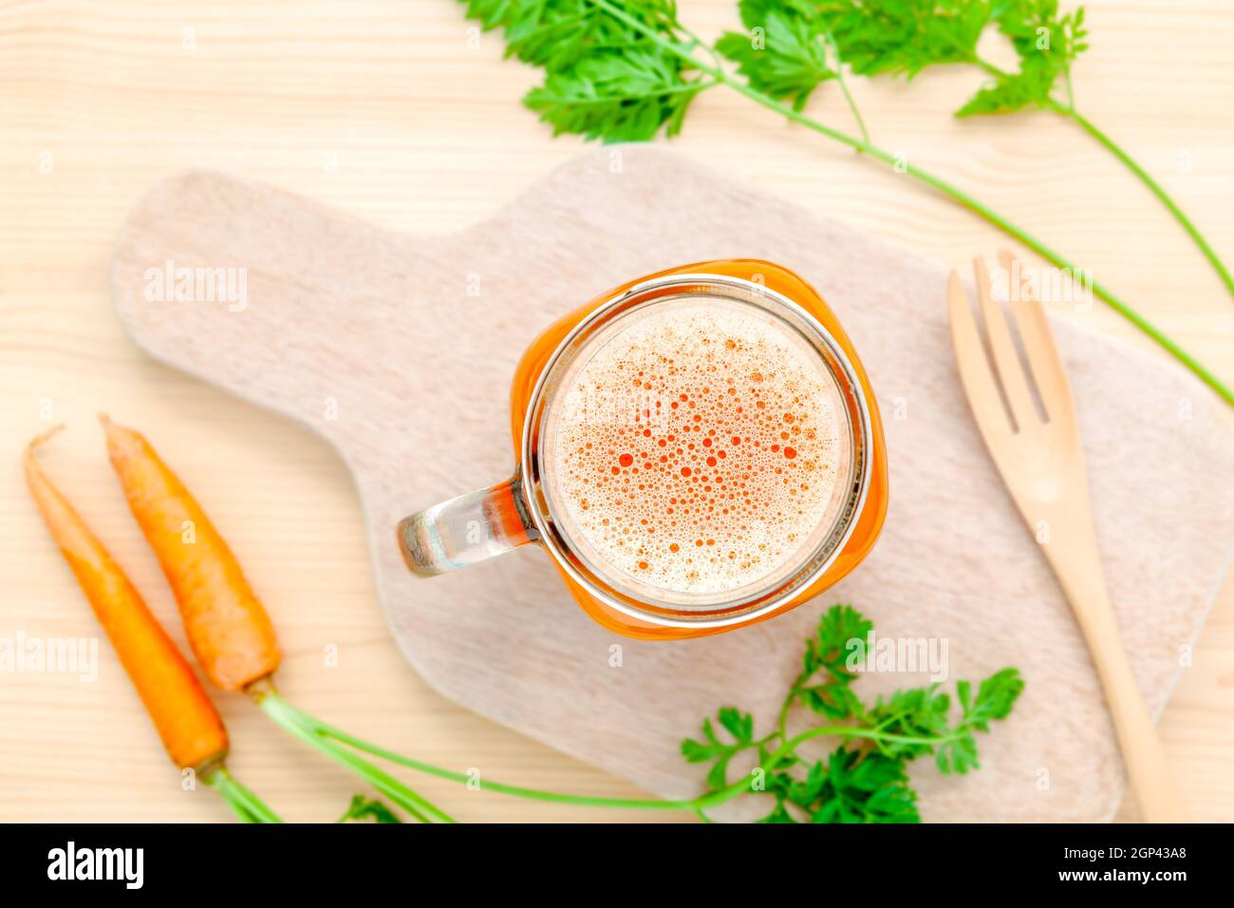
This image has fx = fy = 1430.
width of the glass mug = 77 mm.
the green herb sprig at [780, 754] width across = 49 mm.
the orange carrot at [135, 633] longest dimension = 93 mm.
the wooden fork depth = 343 mm.
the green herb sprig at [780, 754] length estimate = 177 mm.
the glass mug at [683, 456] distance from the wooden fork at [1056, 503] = 98 mm.
